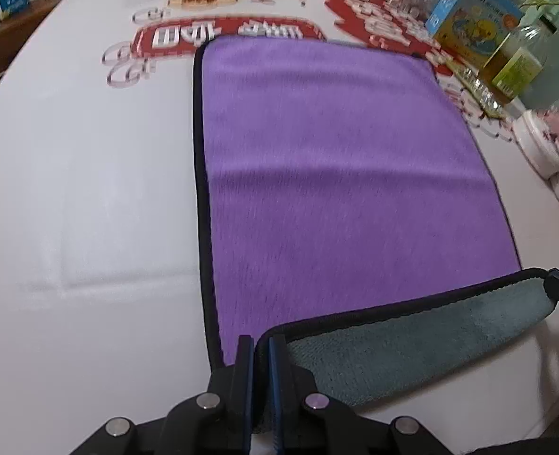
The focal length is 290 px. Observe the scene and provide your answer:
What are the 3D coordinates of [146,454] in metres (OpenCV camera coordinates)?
(-0.031, 0.054, 0.048)

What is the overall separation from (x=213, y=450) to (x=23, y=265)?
0.605 ft

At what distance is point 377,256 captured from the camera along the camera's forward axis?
185 millimetres

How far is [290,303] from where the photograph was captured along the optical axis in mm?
162

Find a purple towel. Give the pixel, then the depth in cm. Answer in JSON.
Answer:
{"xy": [332, 164], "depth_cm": 20.5}

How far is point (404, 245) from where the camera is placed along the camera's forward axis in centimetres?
19.4

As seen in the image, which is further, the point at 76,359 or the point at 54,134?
the point at 54,134

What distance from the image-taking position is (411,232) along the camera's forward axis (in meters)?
0.199

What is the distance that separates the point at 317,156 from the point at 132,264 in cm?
14.5

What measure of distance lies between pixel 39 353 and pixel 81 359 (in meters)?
0.034

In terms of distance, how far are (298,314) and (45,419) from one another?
0.179 metres

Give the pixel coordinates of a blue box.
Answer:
[474,8]

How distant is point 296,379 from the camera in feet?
0.265

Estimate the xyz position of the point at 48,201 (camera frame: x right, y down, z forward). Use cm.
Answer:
(-16.4, -2.6, 16.1)

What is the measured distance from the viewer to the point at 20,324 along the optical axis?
125 mm

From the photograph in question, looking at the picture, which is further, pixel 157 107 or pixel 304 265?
pixel 157 107

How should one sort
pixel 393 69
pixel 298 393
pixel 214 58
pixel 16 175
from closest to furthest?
1. pixel 298 393
2. pixel 16 175
3. pixel 214 58
4. pixel 393 69

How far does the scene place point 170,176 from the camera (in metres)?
0.184

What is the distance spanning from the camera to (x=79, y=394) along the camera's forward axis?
0.393ft
